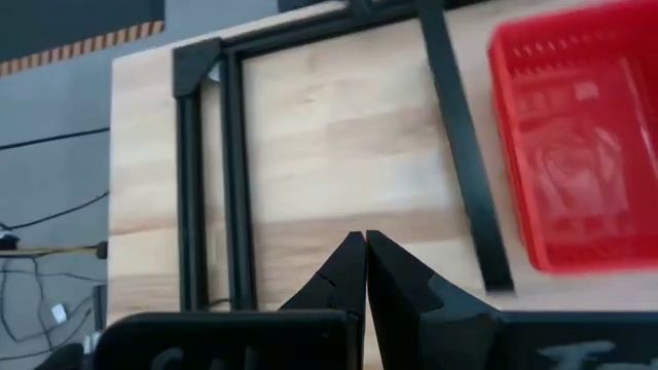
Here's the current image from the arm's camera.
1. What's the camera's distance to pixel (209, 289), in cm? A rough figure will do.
34
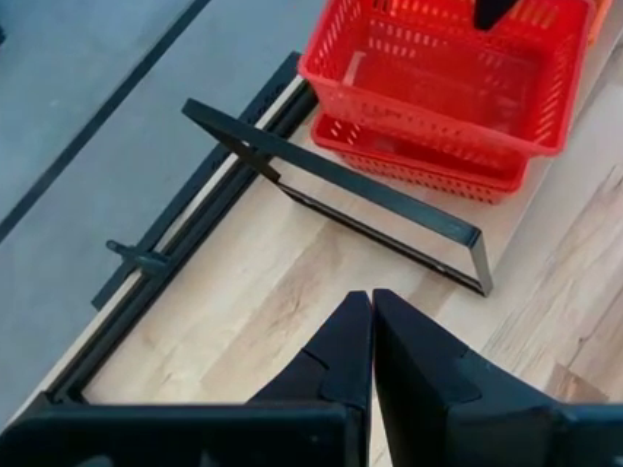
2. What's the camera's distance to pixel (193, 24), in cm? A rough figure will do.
191
